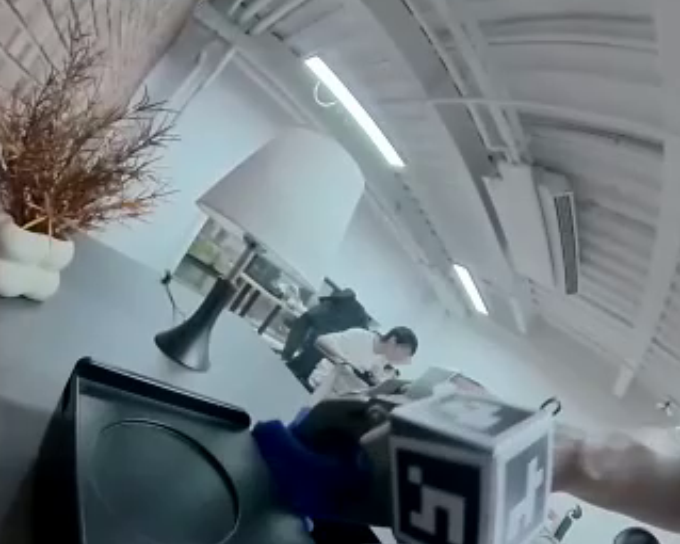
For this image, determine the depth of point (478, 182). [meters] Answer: Around 2.956 meters
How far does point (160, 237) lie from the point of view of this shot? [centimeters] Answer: Around 321.4 centimeters
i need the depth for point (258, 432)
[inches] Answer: Around 8.8 inches
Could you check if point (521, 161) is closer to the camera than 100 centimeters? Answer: Nope
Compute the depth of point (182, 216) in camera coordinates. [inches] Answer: Around 129.6 inches
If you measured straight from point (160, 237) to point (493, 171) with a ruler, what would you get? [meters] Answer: Around 3.249 meters
